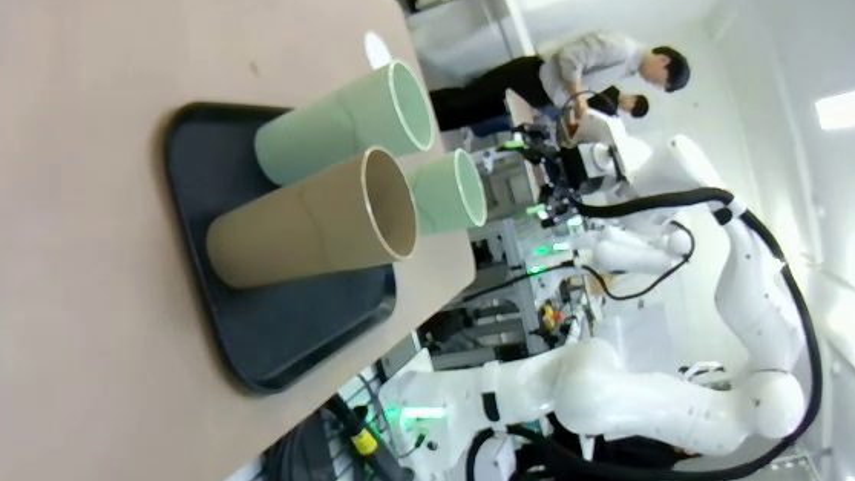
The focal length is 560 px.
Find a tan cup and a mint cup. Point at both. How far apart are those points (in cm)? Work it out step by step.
Tan cup: pixel (347, 218), depth: about 37.4 cm
Mint cup: pixel (382, 111), depth: about 44.8 cm
Gap across the image: about 11.0 cm
Depth gap = 44.8 - 37.4 = 7.4 cm
Distance = sqrt(gap across the image^2 + depth gap^2) = sqrt(11.0^2 + 7.4^2) = 13.3 cm
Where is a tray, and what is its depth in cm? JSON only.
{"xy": [279, 330], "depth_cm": 51.3}
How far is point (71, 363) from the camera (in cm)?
31.6
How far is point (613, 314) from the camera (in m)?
2.567
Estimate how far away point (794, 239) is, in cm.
354.4
